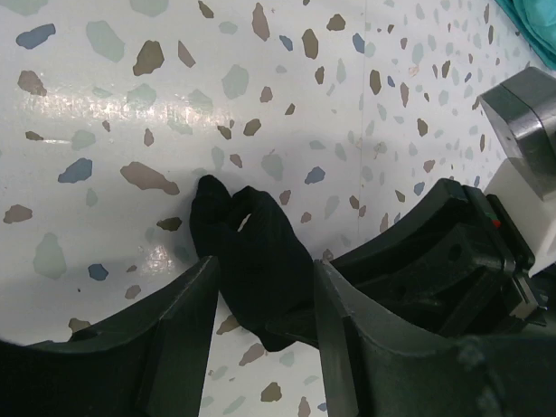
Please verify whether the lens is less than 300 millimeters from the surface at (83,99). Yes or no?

yes

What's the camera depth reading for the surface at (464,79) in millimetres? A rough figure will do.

362 millimeters

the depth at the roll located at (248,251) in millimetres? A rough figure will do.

180 millimeters

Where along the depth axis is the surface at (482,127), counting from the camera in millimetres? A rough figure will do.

398 millimeters

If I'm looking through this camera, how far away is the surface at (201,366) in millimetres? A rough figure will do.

114 millimeters

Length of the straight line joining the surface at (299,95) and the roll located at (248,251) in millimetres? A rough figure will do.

115 millimeters

